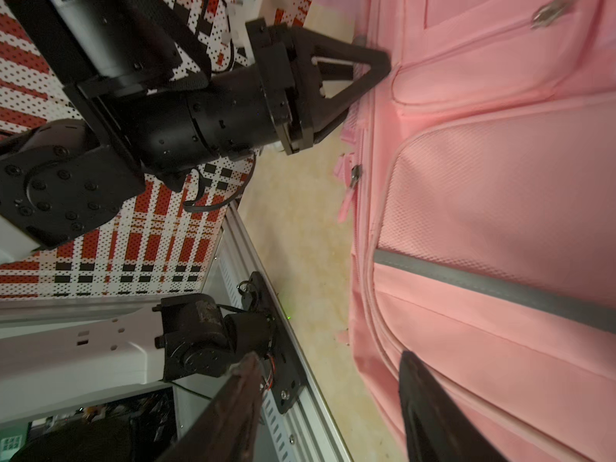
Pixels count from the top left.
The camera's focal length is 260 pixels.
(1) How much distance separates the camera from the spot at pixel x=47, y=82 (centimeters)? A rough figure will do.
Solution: 39
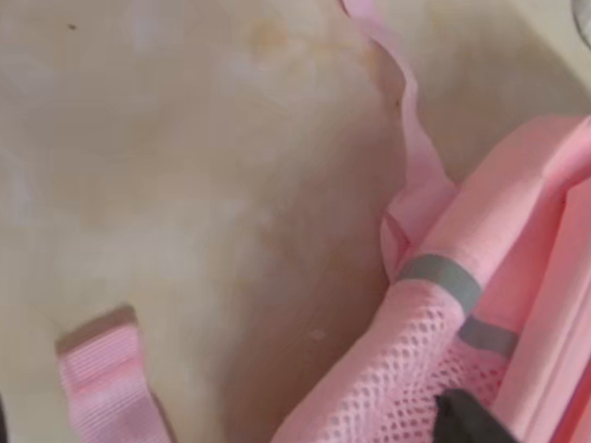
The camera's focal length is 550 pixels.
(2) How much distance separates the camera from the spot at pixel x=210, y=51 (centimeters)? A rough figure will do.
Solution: 21
